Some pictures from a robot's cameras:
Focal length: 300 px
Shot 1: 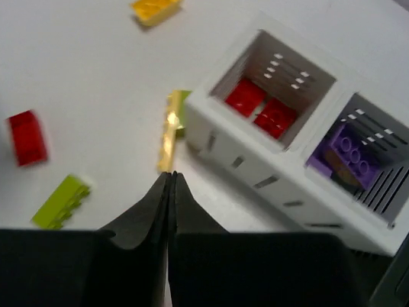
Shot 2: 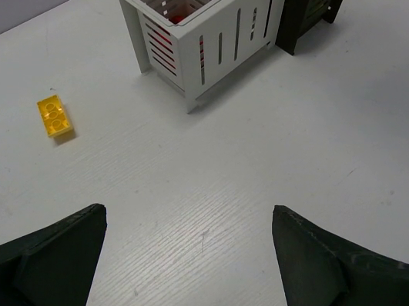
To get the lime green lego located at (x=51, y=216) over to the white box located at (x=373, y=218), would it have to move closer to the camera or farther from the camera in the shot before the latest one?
Closer.
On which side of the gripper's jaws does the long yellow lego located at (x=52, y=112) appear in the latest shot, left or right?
Left.
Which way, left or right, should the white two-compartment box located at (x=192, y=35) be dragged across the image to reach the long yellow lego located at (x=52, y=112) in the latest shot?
Left.
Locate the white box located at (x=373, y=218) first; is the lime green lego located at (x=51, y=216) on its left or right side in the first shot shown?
Left.
